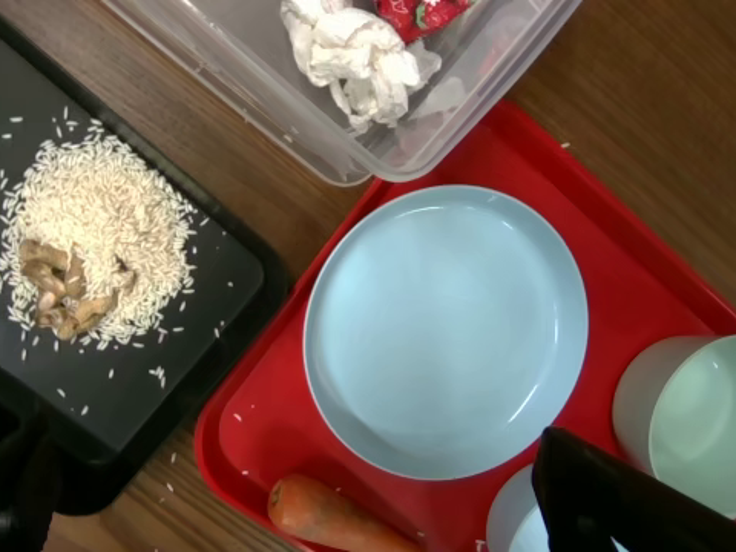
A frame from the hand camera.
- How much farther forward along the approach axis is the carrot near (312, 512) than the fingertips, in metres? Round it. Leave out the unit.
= 0.13
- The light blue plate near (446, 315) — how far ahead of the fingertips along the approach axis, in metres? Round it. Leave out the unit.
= 0.21
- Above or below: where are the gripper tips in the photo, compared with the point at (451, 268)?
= Below
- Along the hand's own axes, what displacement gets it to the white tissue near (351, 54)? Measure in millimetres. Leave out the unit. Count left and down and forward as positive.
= (-30, -63, 217)
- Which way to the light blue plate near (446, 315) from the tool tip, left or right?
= right
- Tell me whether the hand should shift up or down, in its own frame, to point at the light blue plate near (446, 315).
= down
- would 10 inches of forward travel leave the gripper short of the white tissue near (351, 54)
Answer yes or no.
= No
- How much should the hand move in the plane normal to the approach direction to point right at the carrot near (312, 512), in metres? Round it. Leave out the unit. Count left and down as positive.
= (-0.01, 0.18)
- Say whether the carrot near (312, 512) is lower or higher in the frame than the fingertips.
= Lower
